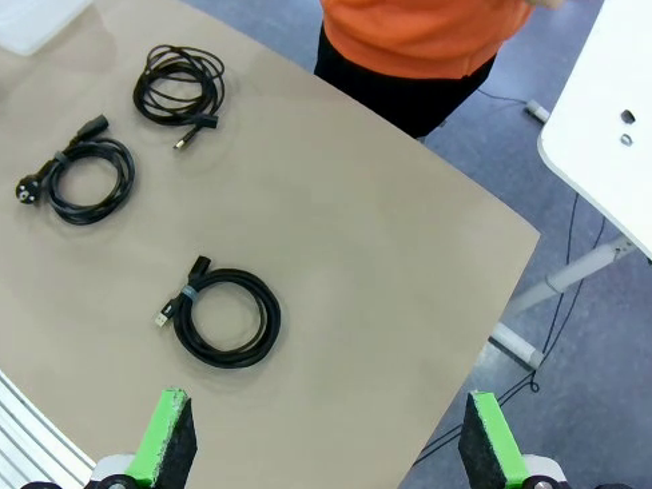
Q: From the camera's point of view, which is nearer: pixel [106, 440] or pixel [595, 51]?
A: pixel [106, 440]
Q: Tell me whether pixel [169, 59] is closer to the camera than pixel [128, 283].
A: no
Q: Where along the depth axis is pixel [194, 215], counting from the camera, in cm? Digits only.
A: 59.9
Q: Let me know the depth of pixel [314, 250]. (Unit: cm) Digits only.
A: 60.5
